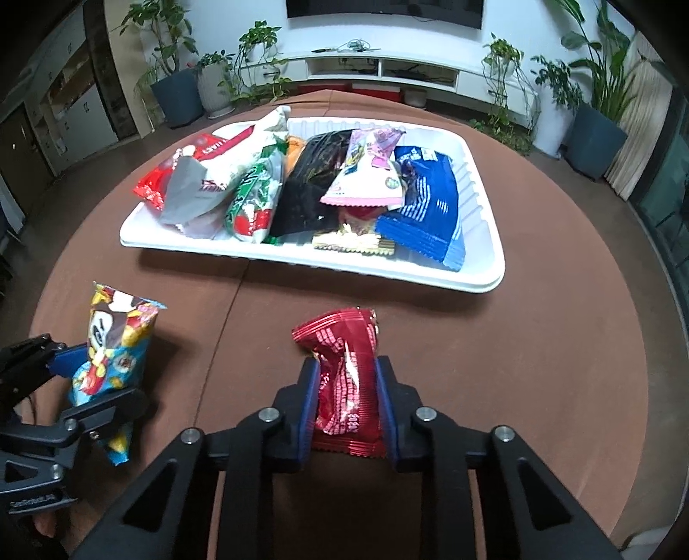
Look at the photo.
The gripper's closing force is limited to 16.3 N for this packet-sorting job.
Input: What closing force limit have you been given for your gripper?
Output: 16.3 N
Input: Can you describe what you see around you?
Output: A round brown table holds a white tray filled with colourful wrapped packets. In front of it, a black gripper has a shiny red packet between its jaws, while another gripper on the left holds a colourful cartoon packet. Potted plants, a low white cabinet and a dark screen are in the background.
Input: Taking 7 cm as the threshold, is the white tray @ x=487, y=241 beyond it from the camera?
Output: Yes.
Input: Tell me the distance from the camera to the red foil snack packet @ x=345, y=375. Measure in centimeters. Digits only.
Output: 10.8
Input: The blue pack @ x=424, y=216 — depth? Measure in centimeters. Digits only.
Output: 14.6
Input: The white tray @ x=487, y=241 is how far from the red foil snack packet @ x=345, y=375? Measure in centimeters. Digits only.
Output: 10.7
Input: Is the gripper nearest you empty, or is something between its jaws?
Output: It has a shiny red packet between its jaws.
